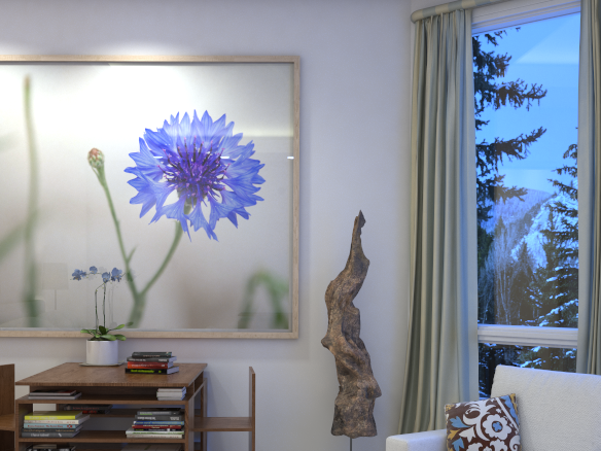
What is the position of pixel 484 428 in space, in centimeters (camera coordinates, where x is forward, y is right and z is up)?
(336, 69, -76)

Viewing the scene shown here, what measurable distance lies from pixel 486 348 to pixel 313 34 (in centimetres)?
184

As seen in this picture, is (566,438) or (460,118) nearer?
(566,438)

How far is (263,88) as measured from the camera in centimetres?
480

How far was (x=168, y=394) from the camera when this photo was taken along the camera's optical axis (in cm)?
383

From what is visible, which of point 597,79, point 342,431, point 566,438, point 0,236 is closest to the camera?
point 566,438

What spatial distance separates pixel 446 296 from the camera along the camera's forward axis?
4.51 metres

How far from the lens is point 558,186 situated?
431cm

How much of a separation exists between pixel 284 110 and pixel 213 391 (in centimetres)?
151

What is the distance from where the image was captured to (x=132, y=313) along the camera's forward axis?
4729mm

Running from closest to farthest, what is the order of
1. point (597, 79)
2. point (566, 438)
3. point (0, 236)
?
1. point (566, 438)
2. point (597, 79)
3. point (0, 236)

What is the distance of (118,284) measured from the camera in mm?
4736

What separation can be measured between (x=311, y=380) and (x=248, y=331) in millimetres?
419

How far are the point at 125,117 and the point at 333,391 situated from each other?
180cm

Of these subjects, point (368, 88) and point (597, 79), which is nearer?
point (597, 79)

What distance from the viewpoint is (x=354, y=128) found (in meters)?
4.81

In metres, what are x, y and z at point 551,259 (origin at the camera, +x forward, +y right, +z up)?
(4.32, 1.18, -0.16)

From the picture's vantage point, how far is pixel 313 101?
15.8ft

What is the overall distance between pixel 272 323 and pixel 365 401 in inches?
26.2

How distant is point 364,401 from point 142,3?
234 centimetres

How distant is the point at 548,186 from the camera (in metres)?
4.35

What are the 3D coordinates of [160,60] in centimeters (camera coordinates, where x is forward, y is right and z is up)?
(479, -73, 85)
